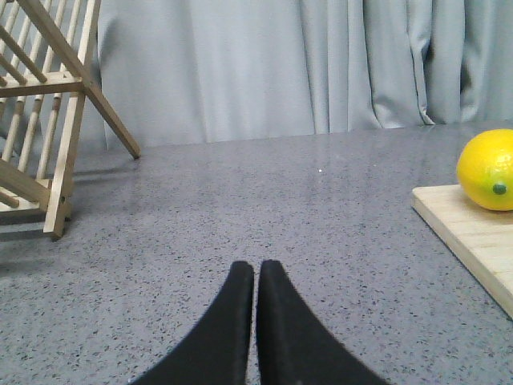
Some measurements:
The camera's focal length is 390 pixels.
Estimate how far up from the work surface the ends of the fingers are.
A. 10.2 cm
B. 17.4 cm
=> A. 10.2 cm
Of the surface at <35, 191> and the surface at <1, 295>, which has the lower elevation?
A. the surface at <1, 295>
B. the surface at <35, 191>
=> A. the surface at <1, 295>
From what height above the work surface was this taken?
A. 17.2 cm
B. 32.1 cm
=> A. 17.2 cm
